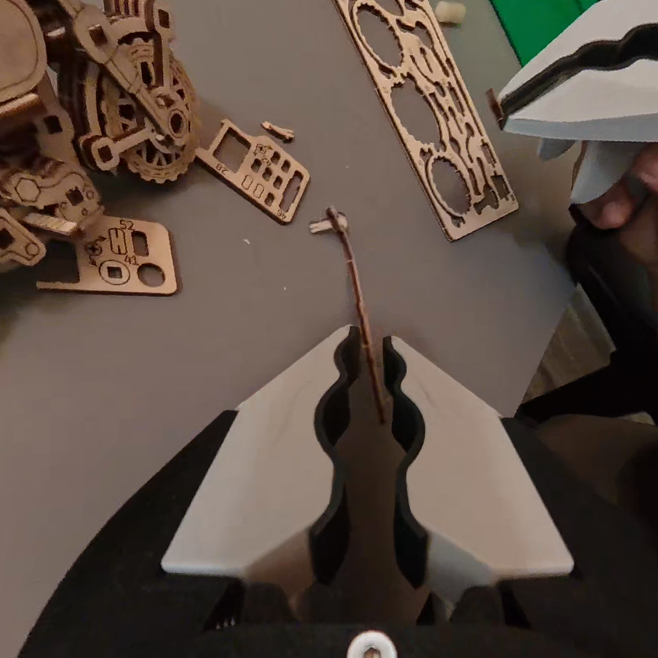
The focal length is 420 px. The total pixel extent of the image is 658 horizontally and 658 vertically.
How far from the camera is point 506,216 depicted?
0.884 ft

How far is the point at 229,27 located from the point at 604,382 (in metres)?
0.35

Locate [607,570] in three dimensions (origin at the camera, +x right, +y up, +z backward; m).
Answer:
(0.043, -0.037, -0.055)

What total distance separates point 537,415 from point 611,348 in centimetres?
159.1

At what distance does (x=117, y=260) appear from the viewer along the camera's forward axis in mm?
126

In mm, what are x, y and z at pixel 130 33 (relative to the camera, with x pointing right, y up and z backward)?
(-46, 69, -116)

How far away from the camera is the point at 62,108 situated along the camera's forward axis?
10.7 cm

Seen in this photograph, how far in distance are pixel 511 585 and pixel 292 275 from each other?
12.6 centimetres

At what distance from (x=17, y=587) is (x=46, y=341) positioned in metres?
0.06

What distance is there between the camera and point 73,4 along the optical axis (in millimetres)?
98

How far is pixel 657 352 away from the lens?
0.28m

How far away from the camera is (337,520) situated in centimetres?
7.0

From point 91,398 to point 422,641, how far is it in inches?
3.95

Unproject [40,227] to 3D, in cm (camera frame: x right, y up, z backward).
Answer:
(-5.9, 2.0, -10.0)

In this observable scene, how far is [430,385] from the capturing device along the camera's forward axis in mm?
102

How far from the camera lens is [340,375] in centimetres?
10.8

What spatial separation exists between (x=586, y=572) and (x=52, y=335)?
0.418 feet

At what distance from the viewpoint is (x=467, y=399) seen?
0.10 m
